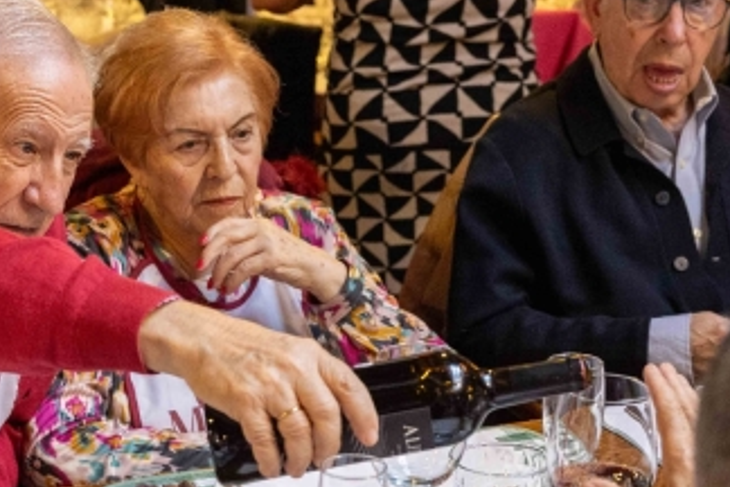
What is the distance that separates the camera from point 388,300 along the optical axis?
95.7 inches

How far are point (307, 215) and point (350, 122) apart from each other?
1439 millimetres

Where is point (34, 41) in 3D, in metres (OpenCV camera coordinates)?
(-0.40, -0.25, 1.98)

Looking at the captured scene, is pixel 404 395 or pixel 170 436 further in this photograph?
pixel 170 436

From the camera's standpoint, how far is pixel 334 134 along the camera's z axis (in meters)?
3.93

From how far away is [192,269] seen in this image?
239cm

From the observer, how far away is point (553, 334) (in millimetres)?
2490

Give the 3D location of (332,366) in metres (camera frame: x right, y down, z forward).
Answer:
(-0.03, 0.11, 1.47)

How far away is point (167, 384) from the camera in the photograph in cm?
227

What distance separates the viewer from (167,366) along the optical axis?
58.1 inches

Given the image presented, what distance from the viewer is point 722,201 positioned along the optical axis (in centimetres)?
267

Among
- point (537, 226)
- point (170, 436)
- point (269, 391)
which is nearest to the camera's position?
point (269, 391)

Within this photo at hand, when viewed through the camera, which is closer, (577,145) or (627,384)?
(627,384)

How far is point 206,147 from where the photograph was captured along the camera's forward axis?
2344mm

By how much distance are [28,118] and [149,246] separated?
0.46m

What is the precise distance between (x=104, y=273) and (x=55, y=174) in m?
0.49

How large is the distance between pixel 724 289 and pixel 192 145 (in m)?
0.90

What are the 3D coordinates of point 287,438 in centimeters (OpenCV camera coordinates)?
(-7, 17, 144)

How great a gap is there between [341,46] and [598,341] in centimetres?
160

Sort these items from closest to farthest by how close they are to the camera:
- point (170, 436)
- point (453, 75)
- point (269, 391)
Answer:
point (269, 391) → point (170, 436) → point (453, 75)

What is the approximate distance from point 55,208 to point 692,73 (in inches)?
43.8

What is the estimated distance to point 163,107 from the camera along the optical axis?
233cm
